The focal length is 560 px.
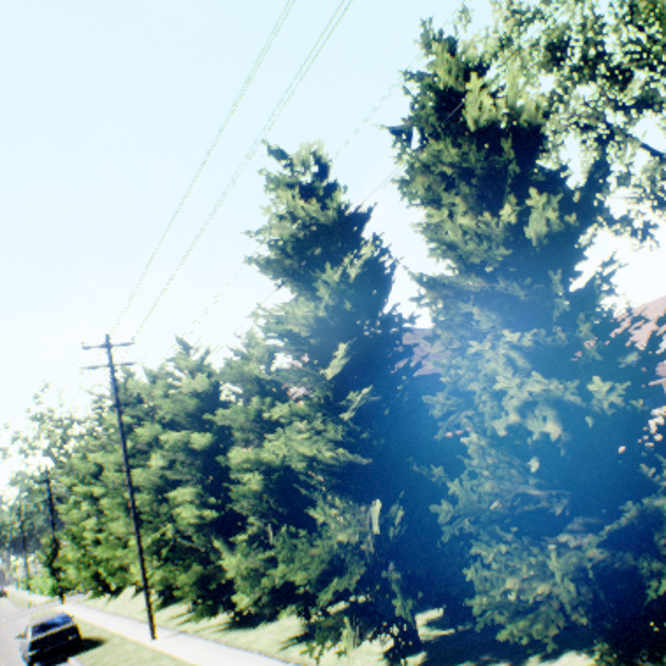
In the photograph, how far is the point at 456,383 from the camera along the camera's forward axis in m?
8.53

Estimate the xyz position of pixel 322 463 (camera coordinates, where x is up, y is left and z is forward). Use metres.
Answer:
(-2.68, 0.15, 11.73)

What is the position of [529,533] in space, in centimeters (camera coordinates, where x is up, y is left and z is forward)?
(-313, -312, 856)

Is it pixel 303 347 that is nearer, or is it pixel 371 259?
pixel 371 259

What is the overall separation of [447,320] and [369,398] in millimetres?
4223

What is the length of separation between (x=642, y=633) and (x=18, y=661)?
28812 millimetres

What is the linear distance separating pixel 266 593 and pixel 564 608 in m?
11.4

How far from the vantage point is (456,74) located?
9.52m

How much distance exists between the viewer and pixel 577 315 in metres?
7.89

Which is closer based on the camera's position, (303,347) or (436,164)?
(436,164)

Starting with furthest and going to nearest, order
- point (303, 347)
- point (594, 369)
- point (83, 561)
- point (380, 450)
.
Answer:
point (83, 561) → point (303, 347) → point (380, 450) → point (594, 369)

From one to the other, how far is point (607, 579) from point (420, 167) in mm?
6793

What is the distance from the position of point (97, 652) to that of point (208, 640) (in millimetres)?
6402

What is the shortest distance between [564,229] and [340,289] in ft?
18.9

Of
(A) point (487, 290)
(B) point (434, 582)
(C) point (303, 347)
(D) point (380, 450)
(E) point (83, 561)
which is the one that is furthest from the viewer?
(E) point (83, 561)

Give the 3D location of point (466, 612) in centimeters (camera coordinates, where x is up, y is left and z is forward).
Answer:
(-559, -273, 1109)

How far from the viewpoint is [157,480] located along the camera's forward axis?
26.2 meters

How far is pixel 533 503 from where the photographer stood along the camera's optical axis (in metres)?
8.74

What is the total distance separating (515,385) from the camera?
26.8ft

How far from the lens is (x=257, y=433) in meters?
17.2

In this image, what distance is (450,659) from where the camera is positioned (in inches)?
429

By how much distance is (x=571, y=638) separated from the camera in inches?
394

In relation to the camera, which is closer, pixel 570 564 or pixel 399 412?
pixel 570 564
